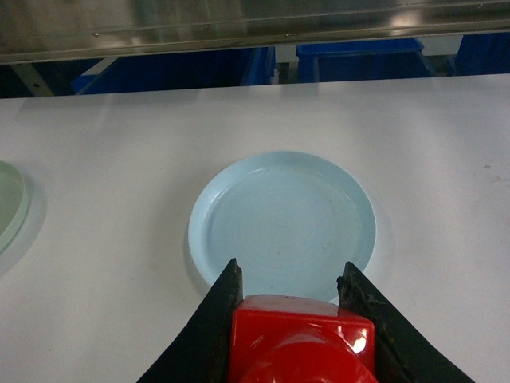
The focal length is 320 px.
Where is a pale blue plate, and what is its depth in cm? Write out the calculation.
Location: (283, 219)
Edge pixels: (191, 215), (375, 232)
Span in pixels = √((375 - 191)² + (232 - 215)²) = 185 px
True span ≈ 18.0 cm
Depth = focal length × true span / span in pixels = 320 × 18.0 / 185 = 31.1 cm
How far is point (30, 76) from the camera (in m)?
0.625
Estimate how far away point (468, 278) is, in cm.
27.6
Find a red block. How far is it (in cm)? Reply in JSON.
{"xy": [302, 339], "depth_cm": 6.5}
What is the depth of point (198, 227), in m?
0.321
